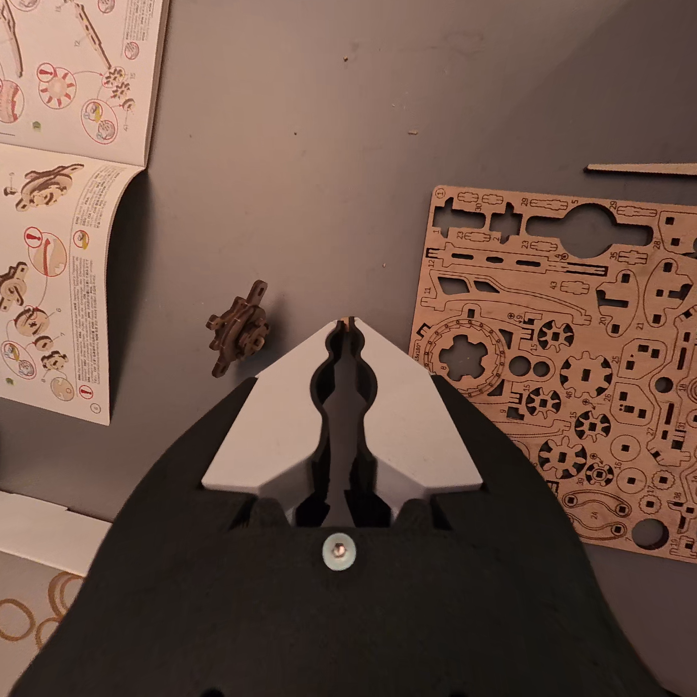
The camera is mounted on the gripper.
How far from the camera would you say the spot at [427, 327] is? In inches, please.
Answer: 5.8
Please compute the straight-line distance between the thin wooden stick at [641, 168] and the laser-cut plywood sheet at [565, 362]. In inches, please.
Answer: 3.6
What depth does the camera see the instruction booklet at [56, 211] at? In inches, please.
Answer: 5.9
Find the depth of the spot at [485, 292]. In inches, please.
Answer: 5.7
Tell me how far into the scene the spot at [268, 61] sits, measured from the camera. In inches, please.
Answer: 5.9
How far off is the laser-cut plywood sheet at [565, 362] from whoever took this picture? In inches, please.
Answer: 5.6
